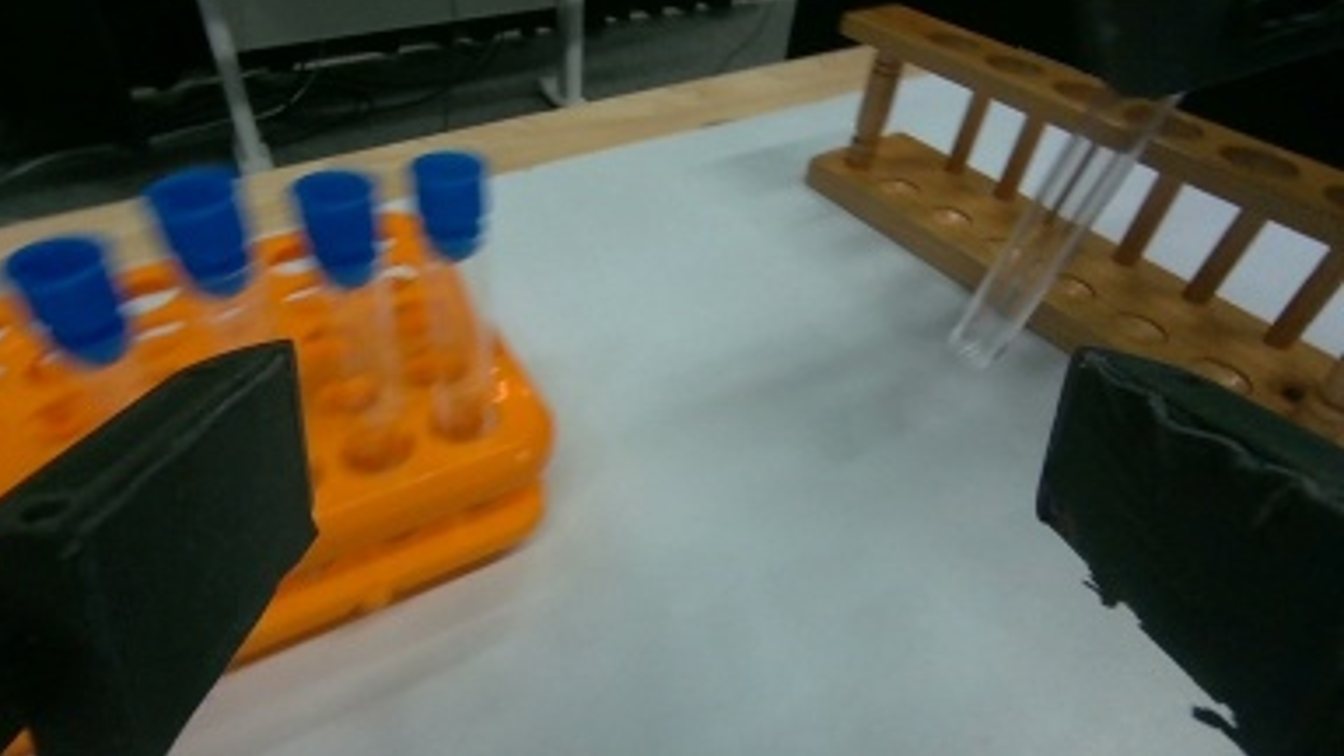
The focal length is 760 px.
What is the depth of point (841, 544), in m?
0.23
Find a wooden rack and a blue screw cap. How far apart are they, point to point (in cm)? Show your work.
Wooden rack: pixel (1125, 306), depth ≈ 29.7 cm
Blue screw cap: pixel (190, 197), depth ≈ 13.1 cm
Offset across the image ≈ 27.7 cm
Depth offset = 29.7 − 13.1 = 16.6 cm
Straight-line distance = √(offset across the image² + depth offset²) = √(27.7² + 16.6²) = 32.3 cm
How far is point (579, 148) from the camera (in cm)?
45.5
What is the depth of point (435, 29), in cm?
206.9
